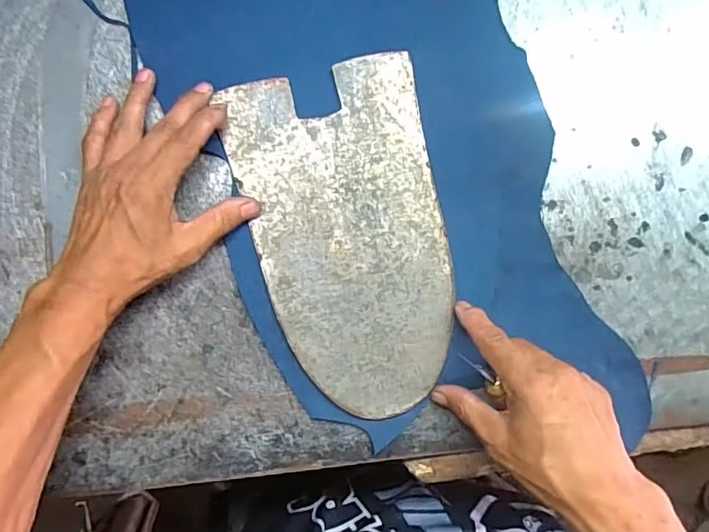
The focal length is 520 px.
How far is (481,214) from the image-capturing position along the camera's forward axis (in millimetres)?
412

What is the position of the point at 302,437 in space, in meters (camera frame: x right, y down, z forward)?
(-0.039, 0.127, 0.387)

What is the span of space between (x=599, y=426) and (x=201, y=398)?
27.1 centimetres

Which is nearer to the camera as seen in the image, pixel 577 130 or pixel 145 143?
pixel 145 143

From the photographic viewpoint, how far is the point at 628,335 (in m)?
0.413

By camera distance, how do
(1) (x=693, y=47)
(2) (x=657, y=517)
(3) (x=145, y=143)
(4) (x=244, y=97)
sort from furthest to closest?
(1) (x=693, y=47), (4) (x=244, y=97), (3) (x=145, y=143), (2) (x=657, y=517)

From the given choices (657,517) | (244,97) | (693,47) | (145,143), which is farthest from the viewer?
(693,47)

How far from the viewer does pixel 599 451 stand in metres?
0.317

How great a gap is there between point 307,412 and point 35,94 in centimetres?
30.5

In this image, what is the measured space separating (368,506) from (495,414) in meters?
0.195

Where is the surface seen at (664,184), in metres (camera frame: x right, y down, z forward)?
(0.254, -0.067, 0.428)

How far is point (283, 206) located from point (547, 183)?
21.0 cm

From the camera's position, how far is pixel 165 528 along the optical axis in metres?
1.152

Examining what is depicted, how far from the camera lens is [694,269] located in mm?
422

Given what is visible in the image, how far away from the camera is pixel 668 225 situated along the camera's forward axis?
0.424 metres

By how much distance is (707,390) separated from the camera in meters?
0.413

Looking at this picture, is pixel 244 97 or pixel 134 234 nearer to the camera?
pixel 134 234

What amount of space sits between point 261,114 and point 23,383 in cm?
23.5

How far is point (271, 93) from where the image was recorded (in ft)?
1.287

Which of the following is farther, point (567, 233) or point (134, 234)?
point (567, 233)

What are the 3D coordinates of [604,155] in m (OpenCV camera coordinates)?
(0.203, -0.090, 0.425)

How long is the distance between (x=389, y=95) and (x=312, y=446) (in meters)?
0.270

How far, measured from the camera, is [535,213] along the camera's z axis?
0.411 m
